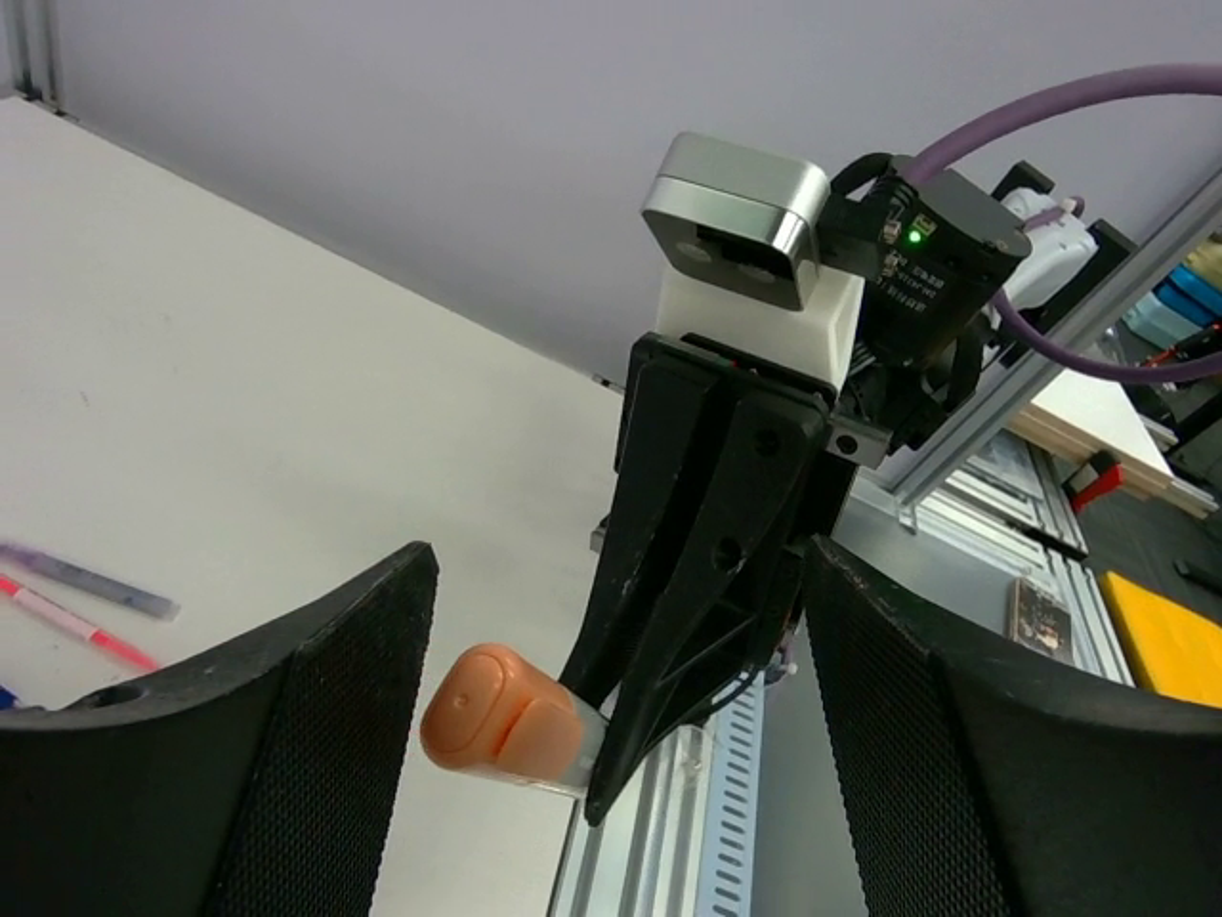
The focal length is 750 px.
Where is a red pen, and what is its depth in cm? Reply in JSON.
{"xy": [41, 606], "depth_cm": 42.0}
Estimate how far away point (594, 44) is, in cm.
64.8
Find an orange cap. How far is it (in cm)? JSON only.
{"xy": [503, 717], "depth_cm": 13.6}
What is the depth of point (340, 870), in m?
0.100
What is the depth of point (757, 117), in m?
0.661
